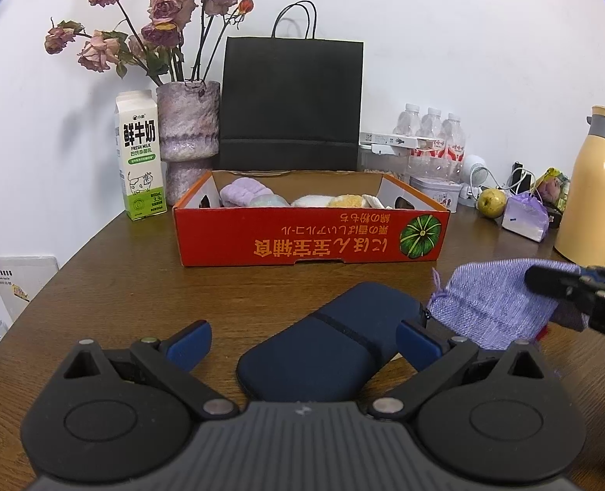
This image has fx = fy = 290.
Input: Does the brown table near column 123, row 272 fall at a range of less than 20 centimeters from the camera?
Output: no
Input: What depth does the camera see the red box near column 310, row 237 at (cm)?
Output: 31.8 centimeters
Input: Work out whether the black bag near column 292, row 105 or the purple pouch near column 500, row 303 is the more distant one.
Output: the black bag
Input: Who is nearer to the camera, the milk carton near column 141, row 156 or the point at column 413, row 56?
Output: the milk carton near column 141, row 156
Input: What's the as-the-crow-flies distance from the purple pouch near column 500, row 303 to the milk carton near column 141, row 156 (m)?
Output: 0.532 meters
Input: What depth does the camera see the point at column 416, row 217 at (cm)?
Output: 32.4 centimeters
